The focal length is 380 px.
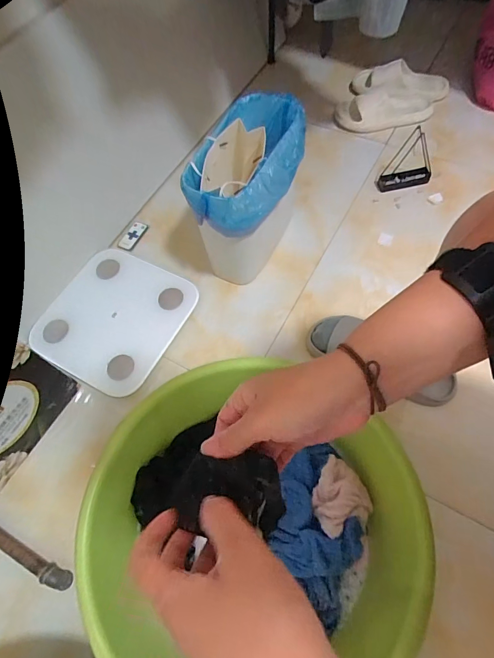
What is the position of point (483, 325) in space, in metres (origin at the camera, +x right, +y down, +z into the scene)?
(0.146, -0.002, 0.235)

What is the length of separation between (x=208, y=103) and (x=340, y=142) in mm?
642

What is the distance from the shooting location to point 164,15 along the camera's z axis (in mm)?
1060

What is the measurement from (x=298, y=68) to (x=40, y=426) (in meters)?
1.288

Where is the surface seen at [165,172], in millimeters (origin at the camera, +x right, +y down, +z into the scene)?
(-253, -482, 1172)

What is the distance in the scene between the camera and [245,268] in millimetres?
877

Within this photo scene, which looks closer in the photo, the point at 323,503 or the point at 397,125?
the point at 323,503

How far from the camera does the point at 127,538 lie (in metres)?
0.554

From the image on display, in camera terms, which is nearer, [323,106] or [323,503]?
[323,503]

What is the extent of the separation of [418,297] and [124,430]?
480 mm

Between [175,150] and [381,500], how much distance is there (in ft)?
3.353

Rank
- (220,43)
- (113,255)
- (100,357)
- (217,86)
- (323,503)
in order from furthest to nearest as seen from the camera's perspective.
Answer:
(217,86) → (220,43) → (113,255) → (100,357) → (323,503)

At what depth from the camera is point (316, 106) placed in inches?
43.59

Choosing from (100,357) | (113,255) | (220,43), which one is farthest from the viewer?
(220,43)

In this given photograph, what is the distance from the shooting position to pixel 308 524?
0.536 m

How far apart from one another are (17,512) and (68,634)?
0.739 feet

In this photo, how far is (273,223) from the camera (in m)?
0.897

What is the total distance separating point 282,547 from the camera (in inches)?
21.70

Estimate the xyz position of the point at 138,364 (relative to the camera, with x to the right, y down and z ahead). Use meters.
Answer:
(-0.219, 0.072, 0.771)

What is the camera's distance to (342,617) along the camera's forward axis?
54.5 cm

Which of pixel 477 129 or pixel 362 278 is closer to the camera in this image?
pixel 362 278

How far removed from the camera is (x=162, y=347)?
789 mm

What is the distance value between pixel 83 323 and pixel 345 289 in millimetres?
570
